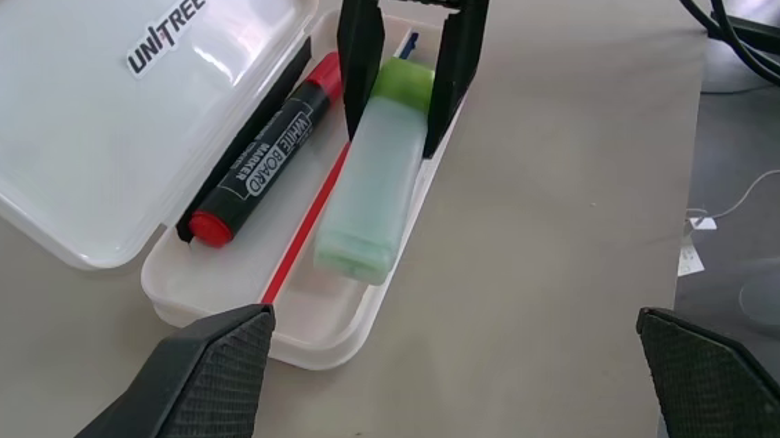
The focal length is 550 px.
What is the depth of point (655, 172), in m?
0.26
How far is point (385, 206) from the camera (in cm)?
17.7
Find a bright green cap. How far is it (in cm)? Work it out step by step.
Position in the image: (403, 80)
Edge pixels: (378, 74), (431, 91)
Size in pixels = √((431 - 378)² + (91 - 74)²) = 56 px
Real size ≈ 2.2 cm
Distance = focal length × real size / size in pixels = 550 × 2.2 / 56 = 21.6 cm
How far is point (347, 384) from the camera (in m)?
0.20
